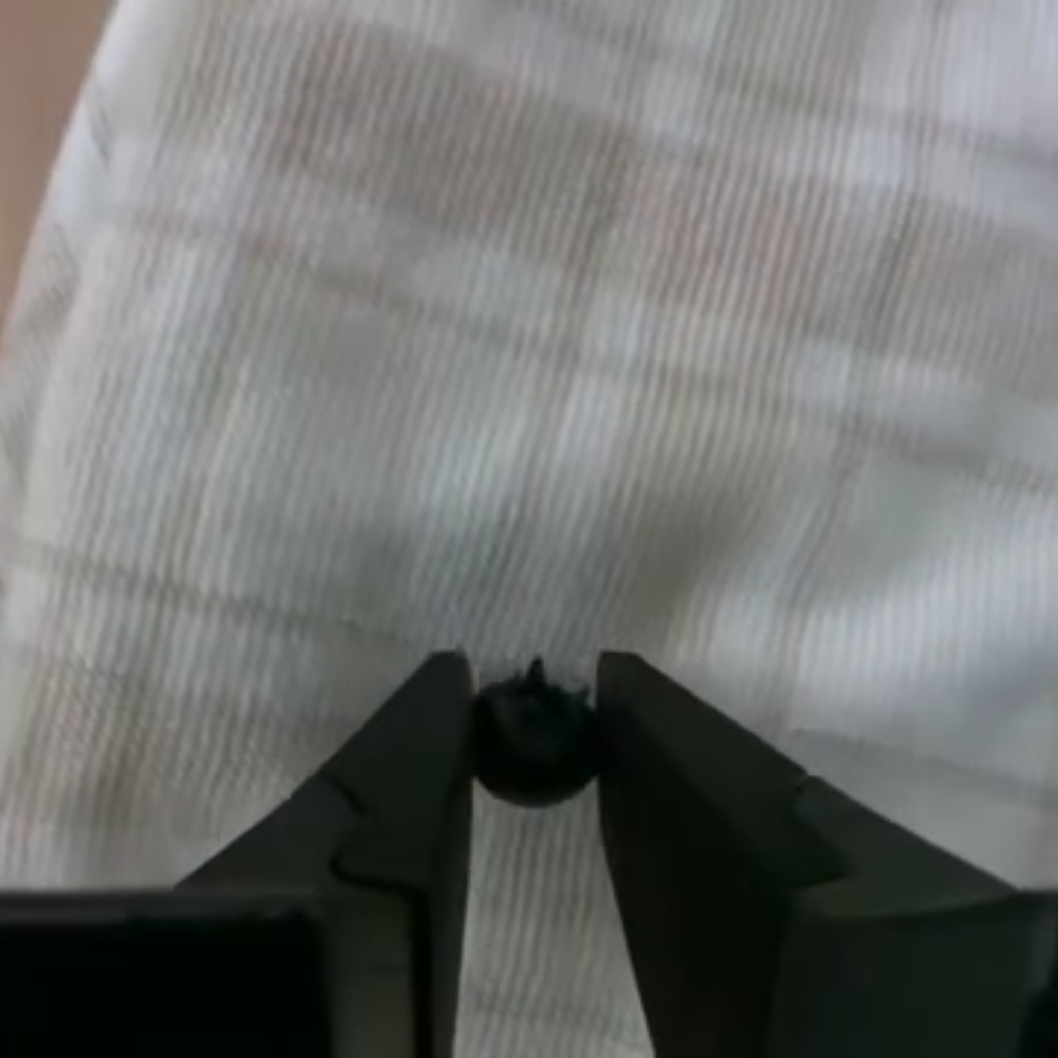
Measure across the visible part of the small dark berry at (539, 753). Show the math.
Actual size ≈ 1.6 cm
Edges: (539, 659), (539, 806)
Size in pixels = 806 - 659 = 147 px
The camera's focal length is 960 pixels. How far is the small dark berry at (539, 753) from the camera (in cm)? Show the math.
Depth = focal length · actual size / size in pixels = 960 · 1.6 / 147 = 10.4 cm
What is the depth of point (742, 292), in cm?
11.2
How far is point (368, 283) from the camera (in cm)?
10.5
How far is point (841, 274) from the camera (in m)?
0.114
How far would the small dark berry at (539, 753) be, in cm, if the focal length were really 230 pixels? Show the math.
Depth = focal length · actual size / size in pixels = 230 · 1.6 / 147 = 2.5 cm
